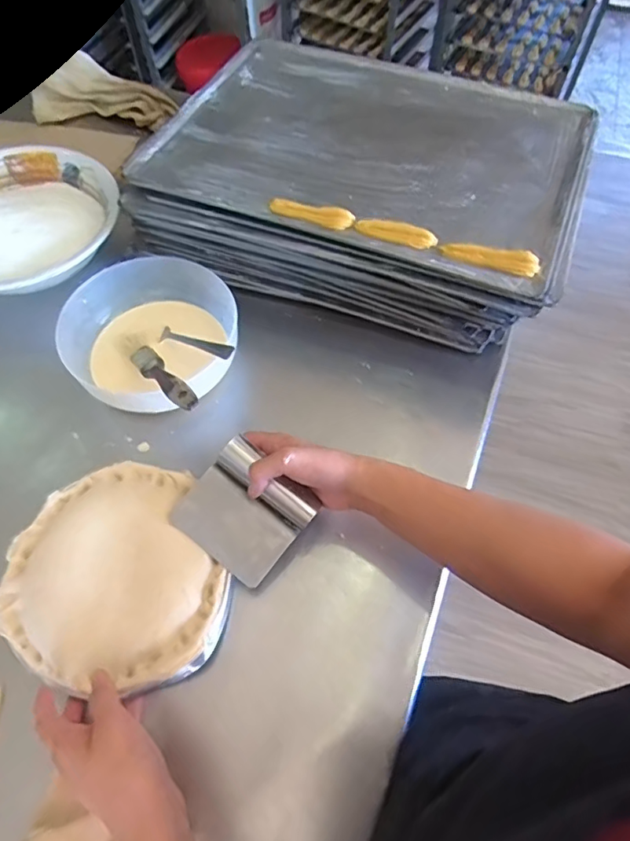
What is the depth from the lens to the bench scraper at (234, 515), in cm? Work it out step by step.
Opposite edges: (196, 480), (285, 552)
Actual span parallel to the image plane ≈ 10.1 cm
Span in the image = √((285 - 196)² + (552 - 480)²) = 114 px
Focal length ≈ 520 px
Depth = focal length × actual span / span in the image = 520 × 10.1 / 114 = 46.1 cm
